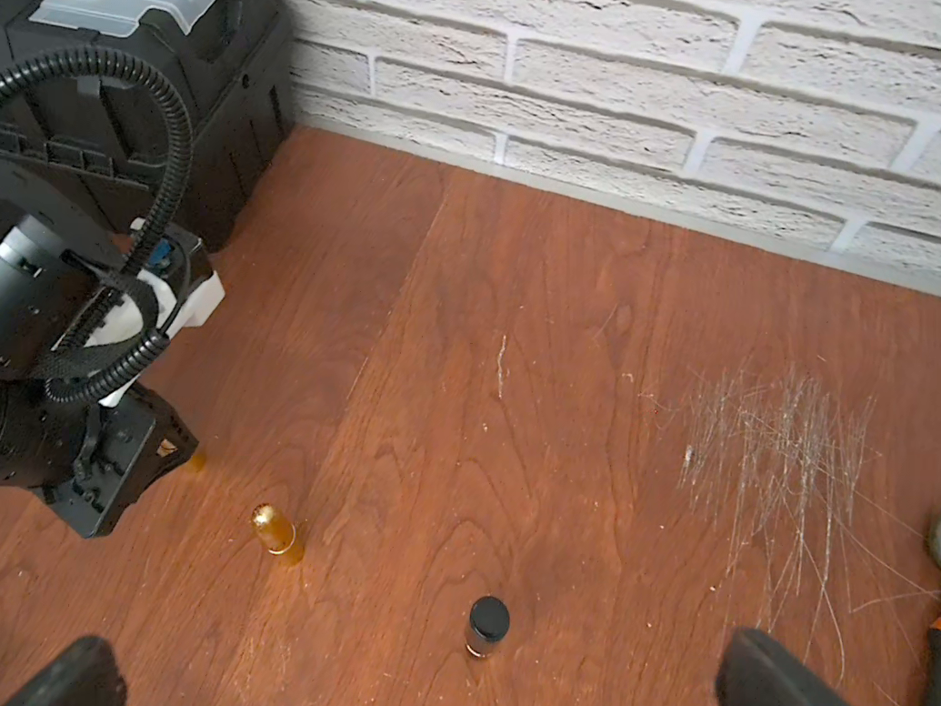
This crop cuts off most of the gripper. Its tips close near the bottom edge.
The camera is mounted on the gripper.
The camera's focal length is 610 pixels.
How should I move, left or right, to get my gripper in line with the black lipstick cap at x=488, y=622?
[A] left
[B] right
[B]
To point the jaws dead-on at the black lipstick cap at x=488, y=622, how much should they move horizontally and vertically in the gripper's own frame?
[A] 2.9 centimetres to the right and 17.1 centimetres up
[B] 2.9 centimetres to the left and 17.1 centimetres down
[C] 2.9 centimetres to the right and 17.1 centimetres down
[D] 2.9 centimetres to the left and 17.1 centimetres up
[C]
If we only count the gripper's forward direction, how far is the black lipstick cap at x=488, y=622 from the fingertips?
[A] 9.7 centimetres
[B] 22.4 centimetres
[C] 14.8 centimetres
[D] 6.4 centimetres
[C]
